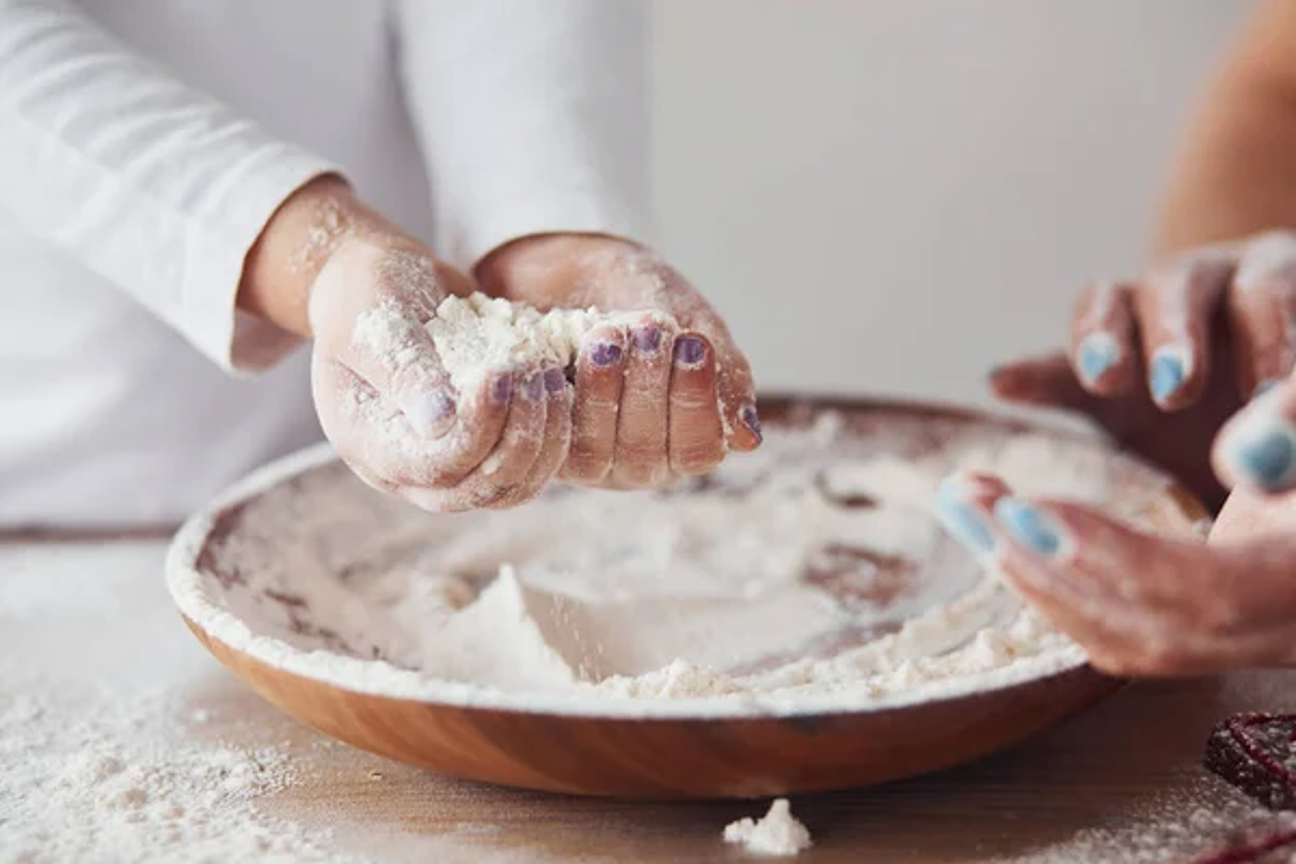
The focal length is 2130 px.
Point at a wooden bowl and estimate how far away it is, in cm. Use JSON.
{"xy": [662, 729], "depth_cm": 79.7}
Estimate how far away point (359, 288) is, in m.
0.931
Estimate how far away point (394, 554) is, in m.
1.143
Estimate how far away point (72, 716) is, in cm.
97.2
